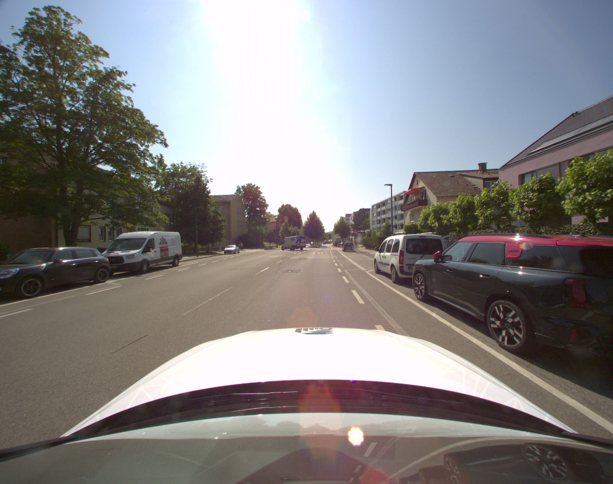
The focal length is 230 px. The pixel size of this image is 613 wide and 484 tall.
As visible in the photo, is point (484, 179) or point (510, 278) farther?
point (484, 179)

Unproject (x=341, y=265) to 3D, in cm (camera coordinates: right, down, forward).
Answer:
(192, 156, 1446)

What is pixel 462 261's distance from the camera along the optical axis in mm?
4422

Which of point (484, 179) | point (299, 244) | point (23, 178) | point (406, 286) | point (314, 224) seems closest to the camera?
point (406, 286)

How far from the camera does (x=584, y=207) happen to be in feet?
21.0

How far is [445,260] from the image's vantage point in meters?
4.92

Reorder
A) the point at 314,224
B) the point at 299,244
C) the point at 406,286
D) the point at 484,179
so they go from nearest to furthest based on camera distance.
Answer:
1. the point at 406,286
2. the point at 484,179
3. the point at 299,244
4. the point at 314,224

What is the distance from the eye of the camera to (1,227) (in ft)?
59.4

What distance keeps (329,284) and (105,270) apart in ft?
32.4

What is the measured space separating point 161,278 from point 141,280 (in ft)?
2.56

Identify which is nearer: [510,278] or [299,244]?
[510,278]

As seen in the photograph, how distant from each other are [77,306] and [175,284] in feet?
10.0

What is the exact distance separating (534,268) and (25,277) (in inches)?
491

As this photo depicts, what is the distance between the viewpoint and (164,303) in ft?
19.6

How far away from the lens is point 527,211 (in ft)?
28.5

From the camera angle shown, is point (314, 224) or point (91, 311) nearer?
point (91, 311)

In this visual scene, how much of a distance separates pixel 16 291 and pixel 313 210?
5740cm

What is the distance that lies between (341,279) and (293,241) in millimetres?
32036

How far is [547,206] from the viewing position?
7885mm

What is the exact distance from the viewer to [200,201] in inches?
1414

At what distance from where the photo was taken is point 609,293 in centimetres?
243

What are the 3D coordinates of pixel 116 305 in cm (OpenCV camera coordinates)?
(-496, 163, 587)

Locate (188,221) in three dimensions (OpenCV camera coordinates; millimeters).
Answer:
(-18538, -2942, 34861)
